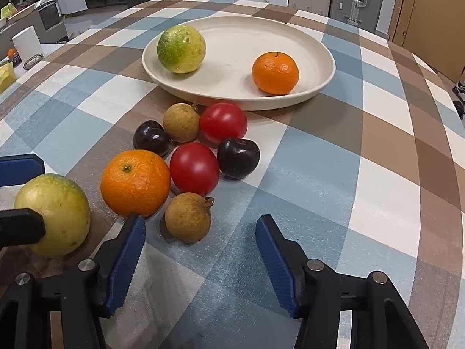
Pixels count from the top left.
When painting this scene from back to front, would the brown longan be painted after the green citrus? Yes.
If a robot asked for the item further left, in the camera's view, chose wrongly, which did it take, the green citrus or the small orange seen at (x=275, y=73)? The small orange.
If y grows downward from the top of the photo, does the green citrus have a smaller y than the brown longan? Yes.
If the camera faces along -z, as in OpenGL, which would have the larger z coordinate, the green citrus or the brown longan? The brown longan.
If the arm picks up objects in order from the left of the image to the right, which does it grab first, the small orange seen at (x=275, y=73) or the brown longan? The brown longan.
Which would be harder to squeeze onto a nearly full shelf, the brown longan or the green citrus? The green citrus.
